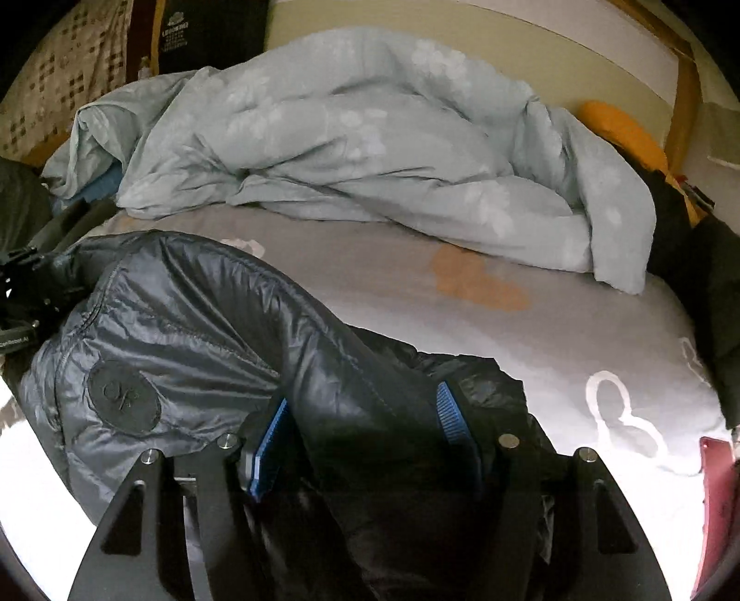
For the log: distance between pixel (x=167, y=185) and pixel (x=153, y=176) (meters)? 0.056 meters
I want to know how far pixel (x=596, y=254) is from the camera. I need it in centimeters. 32.6 centimeters
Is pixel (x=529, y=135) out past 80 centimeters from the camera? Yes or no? no
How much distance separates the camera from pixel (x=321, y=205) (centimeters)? 38.4 centimeters
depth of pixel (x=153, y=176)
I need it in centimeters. 35.5 centimeters
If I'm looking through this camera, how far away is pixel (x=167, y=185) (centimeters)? 35.3 centimeters
